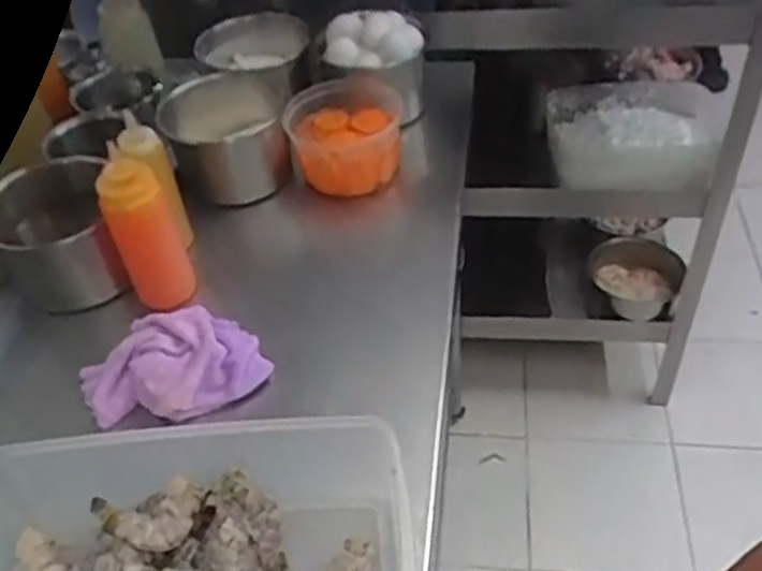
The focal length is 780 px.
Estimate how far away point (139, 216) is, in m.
0.78
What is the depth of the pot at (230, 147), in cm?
96.9
